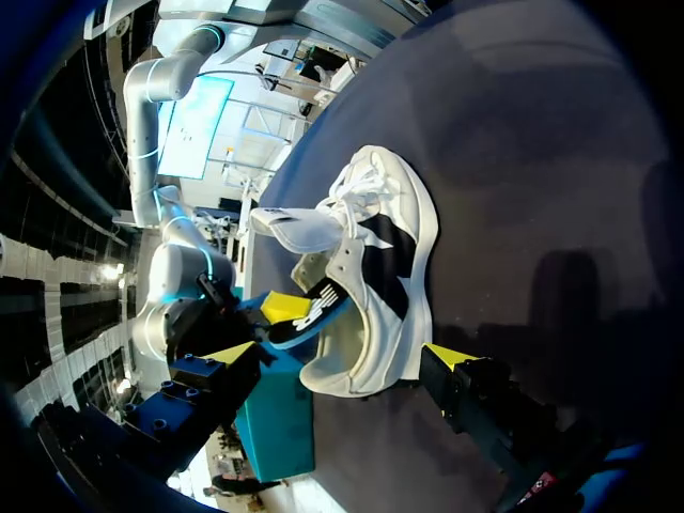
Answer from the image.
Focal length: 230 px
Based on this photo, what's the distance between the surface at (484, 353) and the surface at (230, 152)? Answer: 429.2cm
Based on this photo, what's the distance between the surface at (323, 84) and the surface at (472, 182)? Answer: 249.9cm
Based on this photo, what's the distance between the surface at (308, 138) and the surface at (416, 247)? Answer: 53.6cm
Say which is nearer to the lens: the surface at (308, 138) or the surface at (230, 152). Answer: the surface at (308, 138)
